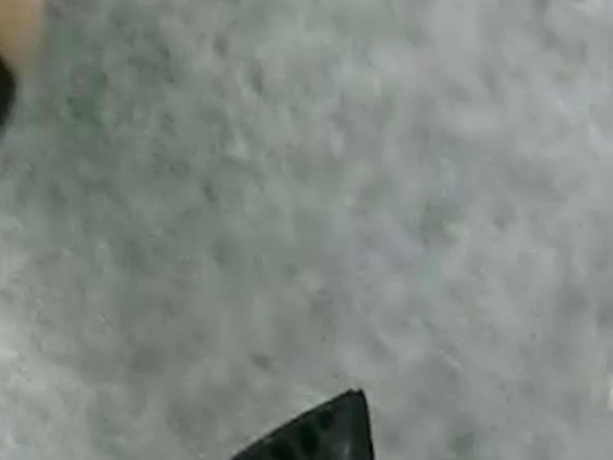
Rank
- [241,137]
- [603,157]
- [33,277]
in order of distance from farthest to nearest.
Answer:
1. [33,277]
2. [241,137]
3. [603,157]

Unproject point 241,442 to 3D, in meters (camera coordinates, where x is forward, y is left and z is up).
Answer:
(0.169, 0.012, -0.039)

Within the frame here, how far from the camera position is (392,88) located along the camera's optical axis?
0.14m

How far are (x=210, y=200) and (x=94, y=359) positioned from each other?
0.04 meters

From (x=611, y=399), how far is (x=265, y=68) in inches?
2.97

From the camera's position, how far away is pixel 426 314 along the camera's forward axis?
147 mm

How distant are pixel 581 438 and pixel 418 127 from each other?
0.06 metres

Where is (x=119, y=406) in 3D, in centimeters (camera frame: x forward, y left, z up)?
(17.8, 3.5, -3.3)

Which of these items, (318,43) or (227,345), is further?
(227,345)

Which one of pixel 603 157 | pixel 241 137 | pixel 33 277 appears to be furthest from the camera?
pixel 33 277

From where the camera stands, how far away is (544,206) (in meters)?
0.13

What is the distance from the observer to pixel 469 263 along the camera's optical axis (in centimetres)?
14.2

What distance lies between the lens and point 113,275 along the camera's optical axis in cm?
17.2

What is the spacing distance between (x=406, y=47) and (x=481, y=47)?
12mm

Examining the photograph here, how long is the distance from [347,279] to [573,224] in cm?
3.9

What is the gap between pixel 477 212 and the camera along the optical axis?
13.9cm

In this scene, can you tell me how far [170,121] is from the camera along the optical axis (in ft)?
0.52

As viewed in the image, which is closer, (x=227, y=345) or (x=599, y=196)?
(x=599, y=196)

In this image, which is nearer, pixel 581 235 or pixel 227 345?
pixel 581 235

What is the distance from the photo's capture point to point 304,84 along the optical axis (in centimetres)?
14.6

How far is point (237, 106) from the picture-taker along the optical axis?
15.2 cm

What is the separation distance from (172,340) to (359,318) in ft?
0.12

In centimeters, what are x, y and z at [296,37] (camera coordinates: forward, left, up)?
(14.5, 0.1, 3.0)
